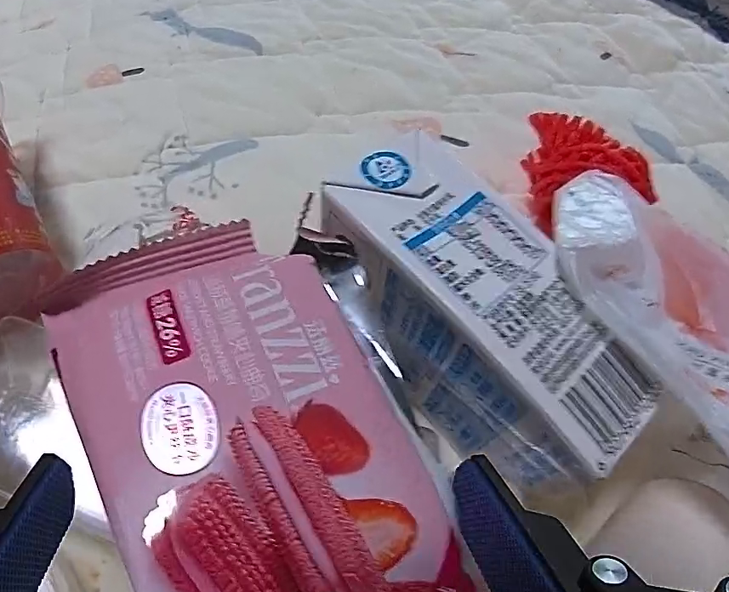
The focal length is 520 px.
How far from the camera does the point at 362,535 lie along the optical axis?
0.089 m

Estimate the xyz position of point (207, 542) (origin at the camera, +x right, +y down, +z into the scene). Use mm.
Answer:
(-27, 45, 85)

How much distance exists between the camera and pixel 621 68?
0.321 m

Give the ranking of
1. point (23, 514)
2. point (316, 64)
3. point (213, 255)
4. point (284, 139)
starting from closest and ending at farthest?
point (23, 514)
point (213, 255)
point (284, 139)
point (316, 64)

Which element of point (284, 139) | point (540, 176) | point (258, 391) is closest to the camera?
point (258, 391)

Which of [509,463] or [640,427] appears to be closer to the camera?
[640,427]

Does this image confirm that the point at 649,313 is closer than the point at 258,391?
No

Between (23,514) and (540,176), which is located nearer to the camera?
(23,514)

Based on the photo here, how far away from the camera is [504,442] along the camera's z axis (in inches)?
5.46

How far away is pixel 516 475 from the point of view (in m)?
0.140

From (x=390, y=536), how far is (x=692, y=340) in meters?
0.098

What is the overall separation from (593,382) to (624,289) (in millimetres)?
30

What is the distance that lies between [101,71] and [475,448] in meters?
0.280

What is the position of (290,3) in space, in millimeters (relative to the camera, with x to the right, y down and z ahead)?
(-41, -197, 312)

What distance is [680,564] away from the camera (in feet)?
0.353

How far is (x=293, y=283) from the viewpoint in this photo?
0.393 feet

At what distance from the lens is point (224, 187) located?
0.719 feet

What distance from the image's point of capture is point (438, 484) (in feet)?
0.321

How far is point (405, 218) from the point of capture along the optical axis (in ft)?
0.455

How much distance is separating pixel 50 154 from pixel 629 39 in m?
0.412

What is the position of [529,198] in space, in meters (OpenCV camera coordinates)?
(0.079, -0.046, 0.237)

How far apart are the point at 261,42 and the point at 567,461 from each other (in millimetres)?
274
